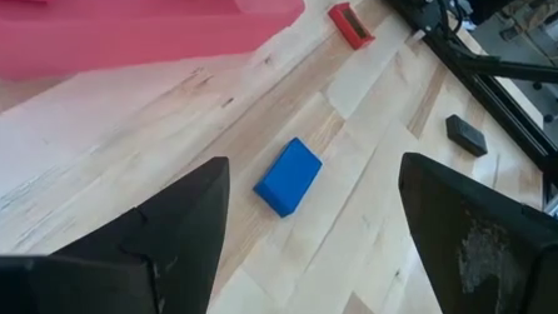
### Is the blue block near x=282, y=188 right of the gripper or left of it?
Left.

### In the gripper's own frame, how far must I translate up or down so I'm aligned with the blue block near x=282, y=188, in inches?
Down by 4.7 in.

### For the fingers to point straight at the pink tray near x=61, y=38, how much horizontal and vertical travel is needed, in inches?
Left by 5.5 in, up by 0.4 in.

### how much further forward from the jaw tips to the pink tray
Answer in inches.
5.4 in.

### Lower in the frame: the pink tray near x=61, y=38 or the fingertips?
The fingertips.

